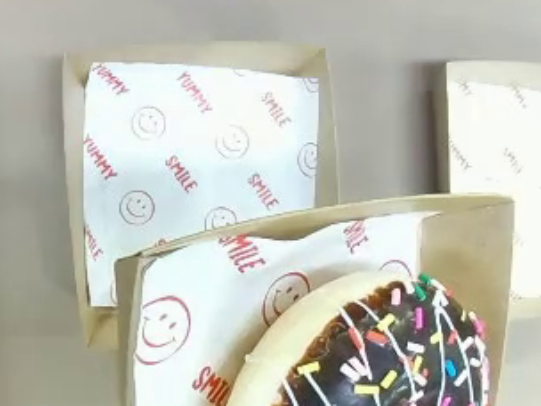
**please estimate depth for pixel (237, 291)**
15.0 centimetres

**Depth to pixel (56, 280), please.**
31.7 centimetres

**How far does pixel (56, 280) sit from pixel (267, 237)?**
19.8 centimetres

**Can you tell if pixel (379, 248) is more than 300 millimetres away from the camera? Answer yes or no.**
no

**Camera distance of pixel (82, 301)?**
31.6 centimetres

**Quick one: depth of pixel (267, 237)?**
15.5 centimetres

